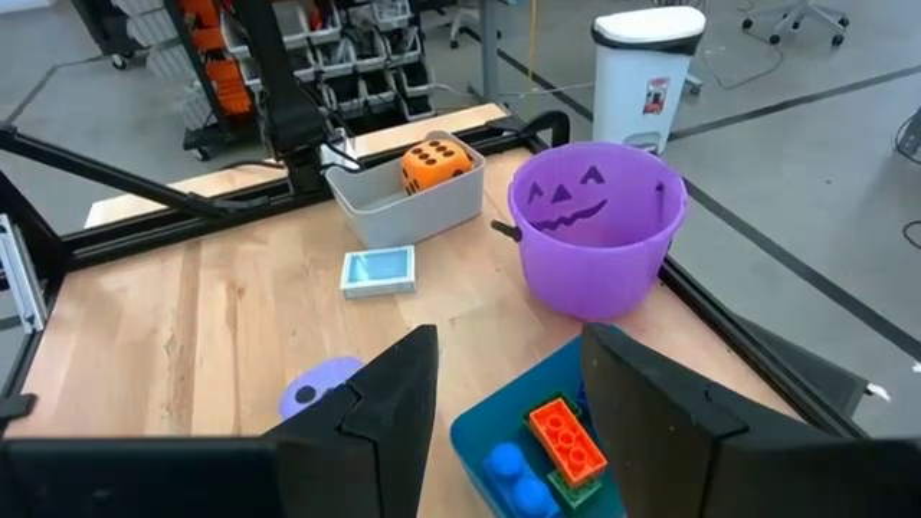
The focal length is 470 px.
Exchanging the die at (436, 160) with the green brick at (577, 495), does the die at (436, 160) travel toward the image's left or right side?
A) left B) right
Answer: B
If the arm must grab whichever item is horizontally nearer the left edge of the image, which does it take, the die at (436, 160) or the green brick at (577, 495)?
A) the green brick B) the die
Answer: B
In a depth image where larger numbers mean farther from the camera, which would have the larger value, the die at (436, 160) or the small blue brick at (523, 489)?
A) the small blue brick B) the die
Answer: B
